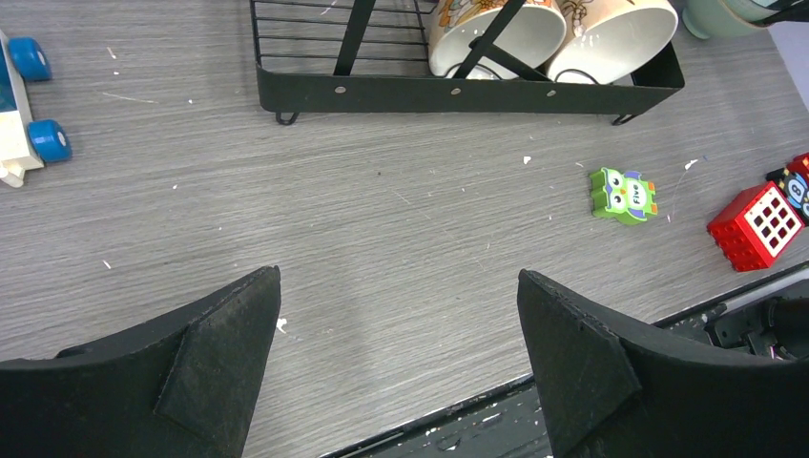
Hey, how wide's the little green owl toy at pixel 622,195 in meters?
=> 0.067
